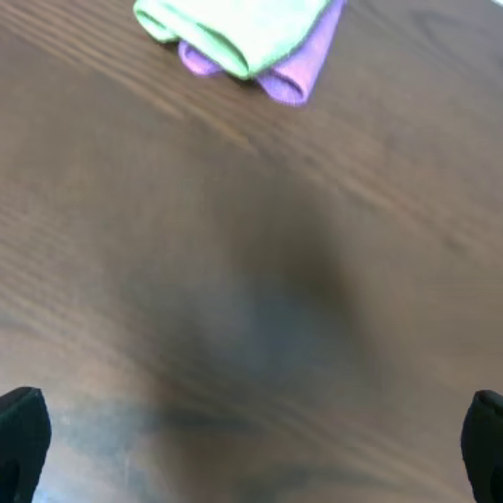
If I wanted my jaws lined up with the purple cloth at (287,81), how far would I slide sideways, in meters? Right 0.03 m
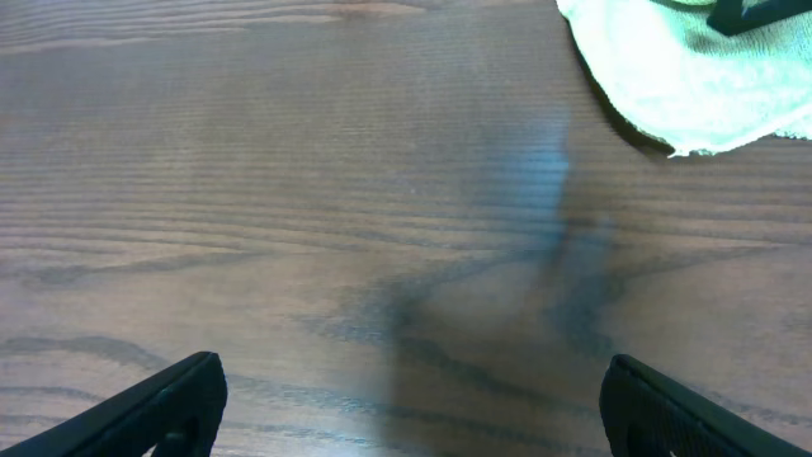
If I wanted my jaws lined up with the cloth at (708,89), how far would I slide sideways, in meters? Right 0.17 m
